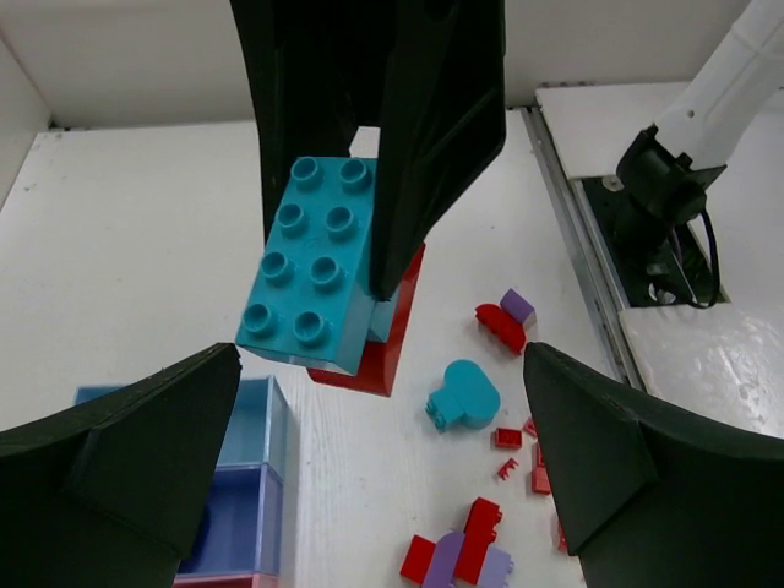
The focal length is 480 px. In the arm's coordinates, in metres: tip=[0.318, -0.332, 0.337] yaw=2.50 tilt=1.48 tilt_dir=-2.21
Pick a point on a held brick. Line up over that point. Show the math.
Held brick: pixel (308, 262)
Where the gripper would land: (379, 374)
Gap right in the image ~ -0.018 m
Gap up in the image ~ 0.016 m
Image right, in the arm's axes = (cos(yaw), sin(yaw)) = (cos(2.50), sin(2.50)) = (-0.801, 0.598)
Image up, in the arm's axes = (-sin(yaw), cos(yaw)) = (-0.598, -0.801)
Move = gap right * image right + gap up * image up = -0.018 * (-0.801, 0.598) + 0.016 * (-0.598, -0.801) = (0.005, -0.024) m
Target = tip + move = (0.318, -0.332) + (0.005, -0.024) = (0.323, -0.356) m
Distance to move = sqrt(0.005**2 + (-0.024)**2) = 0.025 m
Lined up already (within 0.02 m)? 0.025 >= 0.02, so no
